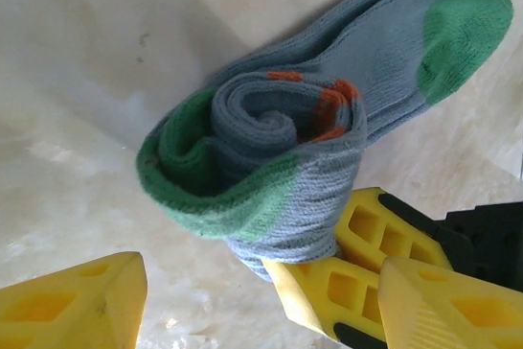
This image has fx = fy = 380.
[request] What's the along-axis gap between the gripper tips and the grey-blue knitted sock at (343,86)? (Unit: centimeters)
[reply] ~3.6 centimeters.
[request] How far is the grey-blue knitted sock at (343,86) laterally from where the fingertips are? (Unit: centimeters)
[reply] 2.3 centimeters to the right.
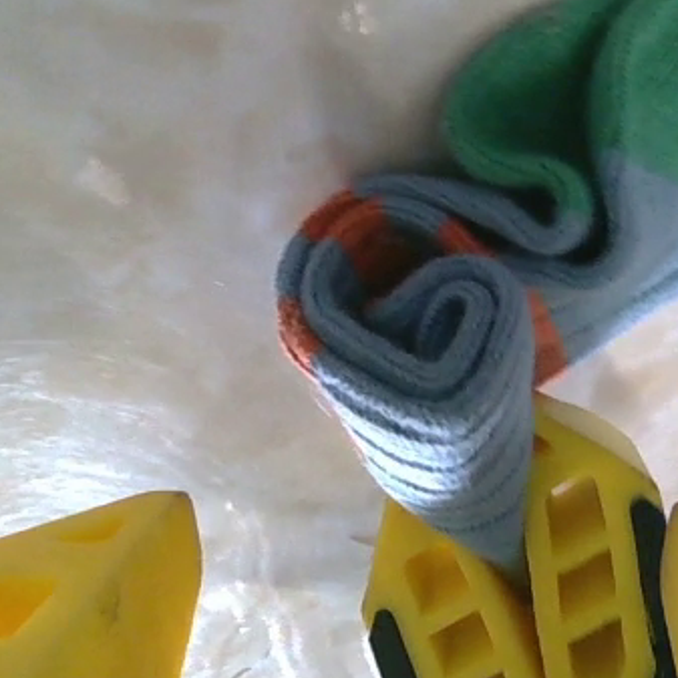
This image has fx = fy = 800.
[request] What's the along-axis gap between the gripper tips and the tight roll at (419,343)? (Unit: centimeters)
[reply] ~2.2 centimeters.
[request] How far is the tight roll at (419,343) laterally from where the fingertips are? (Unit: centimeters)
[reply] 0.2 centimeters to the left.
